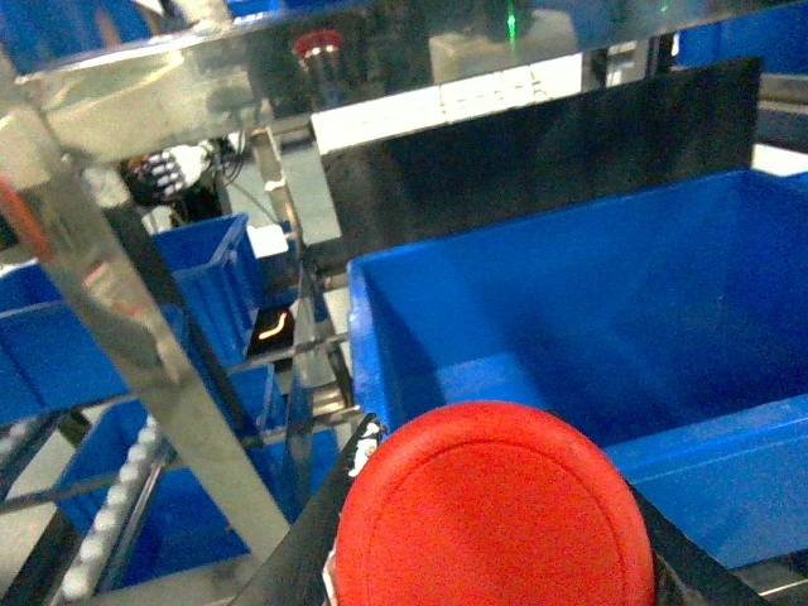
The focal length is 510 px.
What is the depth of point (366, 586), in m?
0.061
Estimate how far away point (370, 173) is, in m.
0.527
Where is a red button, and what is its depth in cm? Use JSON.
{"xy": [493, 506], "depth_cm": 6.4}
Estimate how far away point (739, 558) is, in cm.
34.5
